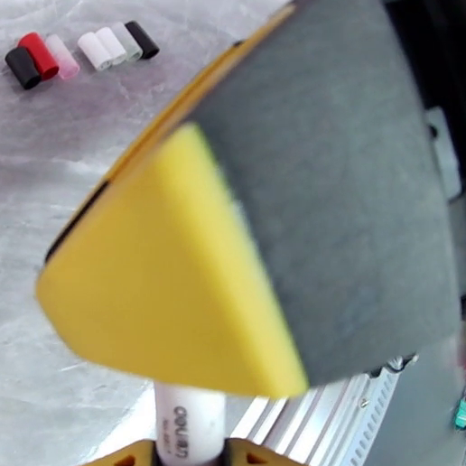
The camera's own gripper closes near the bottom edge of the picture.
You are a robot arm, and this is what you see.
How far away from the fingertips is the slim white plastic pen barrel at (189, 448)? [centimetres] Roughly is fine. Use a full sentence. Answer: The distance separating the slim white plastic pen barrel at (189, 448) from the fingertips is 2 centimetres.
